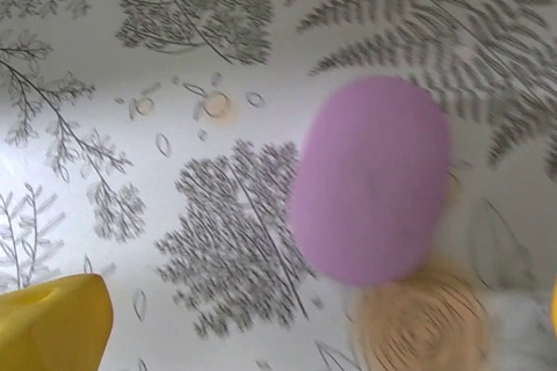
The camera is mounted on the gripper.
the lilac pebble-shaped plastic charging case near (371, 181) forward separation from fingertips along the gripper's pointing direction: 3 centimetres
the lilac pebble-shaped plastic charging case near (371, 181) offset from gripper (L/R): Right: 1 centimetre
